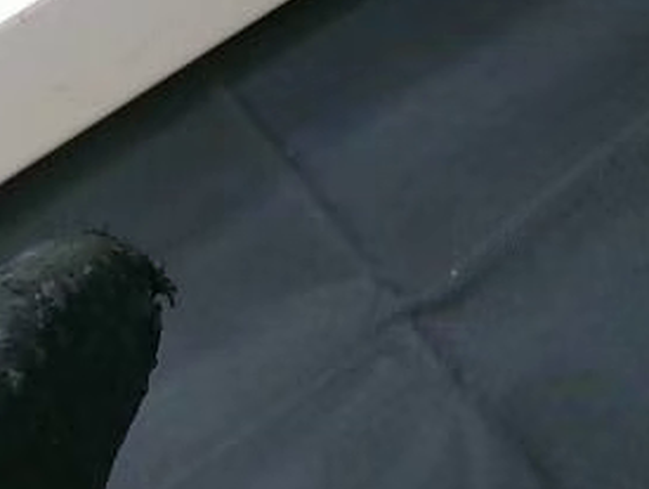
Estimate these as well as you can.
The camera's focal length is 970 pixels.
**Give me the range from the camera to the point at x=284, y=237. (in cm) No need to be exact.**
18cm.

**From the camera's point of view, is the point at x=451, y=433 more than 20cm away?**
No.

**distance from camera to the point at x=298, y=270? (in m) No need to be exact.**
0.18m.

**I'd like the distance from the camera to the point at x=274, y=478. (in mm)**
165mm.

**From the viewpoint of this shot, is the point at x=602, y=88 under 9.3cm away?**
No.

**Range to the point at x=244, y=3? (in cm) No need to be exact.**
19cm.

